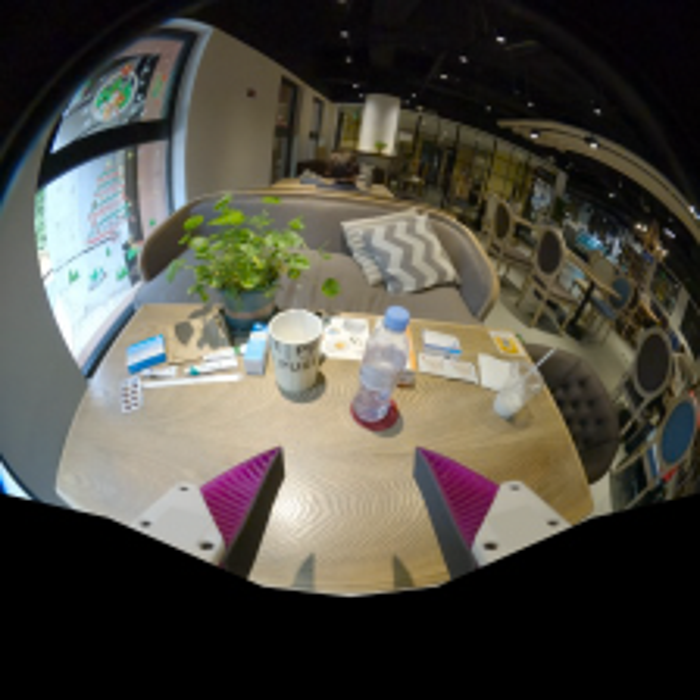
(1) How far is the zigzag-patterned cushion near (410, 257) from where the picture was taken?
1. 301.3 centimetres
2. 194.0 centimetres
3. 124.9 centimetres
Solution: 3
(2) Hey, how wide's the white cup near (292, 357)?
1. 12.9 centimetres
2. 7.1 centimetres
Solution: 2
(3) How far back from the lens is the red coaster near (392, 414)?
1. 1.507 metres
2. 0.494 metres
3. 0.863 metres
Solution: 2
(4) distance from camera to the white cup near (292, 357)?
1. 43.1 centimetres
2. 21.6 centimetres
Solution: 1
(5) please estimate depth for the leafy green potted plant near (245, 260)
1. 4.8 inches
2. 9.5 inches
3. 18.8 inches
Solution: 3
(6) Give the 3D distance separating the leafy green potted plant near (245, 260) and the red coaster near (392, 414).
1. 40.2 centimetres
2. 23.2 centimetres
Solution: 1
